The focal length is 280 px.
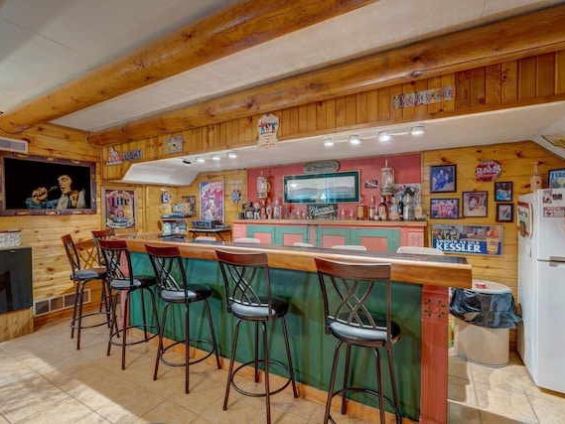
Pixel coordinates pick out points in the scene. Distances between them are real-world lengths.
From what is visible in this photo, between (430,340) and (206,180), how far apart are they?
4685 millimetres

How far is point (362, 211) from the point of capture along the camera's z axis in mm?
3924

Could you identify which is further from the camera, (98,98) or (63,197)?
(63,197)

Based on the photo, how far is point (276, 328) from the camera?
2.32 meters

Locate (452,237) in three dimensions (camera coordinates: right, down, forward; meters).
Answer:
(2.00, 0.30, 3.33)

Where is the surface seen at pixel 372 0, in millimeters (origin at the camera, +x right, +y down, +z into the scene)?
(424, -993, 1327)

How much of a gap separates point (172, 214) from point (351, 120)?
3978mm

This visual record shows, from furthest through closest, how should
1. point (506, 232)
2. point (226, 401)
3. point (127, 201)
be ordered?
point (127, 201)
point (506, 232)
point (226, 401)

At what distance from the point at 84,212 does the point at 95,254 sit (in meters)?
0.68

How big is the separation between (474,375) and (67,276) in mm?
5042

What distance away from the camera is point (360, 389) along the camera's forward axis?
69.6 inches

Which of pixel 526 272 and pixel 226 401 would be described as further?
pixel 526 272

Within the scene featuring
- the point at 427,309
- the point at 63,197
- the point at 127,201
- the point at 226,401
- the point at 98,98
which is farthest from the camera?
the point at 127,201

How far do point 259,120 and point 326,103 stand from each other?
0.73 meters

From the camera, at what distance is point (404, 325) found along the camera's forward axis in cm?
183

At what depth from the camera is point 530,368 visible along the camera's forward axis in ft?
8.02

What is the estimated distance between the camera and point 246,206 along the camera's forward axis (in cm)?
493

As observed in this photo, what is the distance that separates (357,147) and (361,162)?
0.65m

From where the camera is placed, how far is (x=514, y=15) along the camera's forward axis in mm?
1675

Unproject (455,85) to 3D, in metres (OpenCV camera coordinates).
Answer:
(1.24, -0.91, 2.03)

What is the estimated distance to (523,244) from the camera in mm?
2735

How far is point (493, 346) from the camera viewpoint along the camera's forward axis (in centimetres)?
263
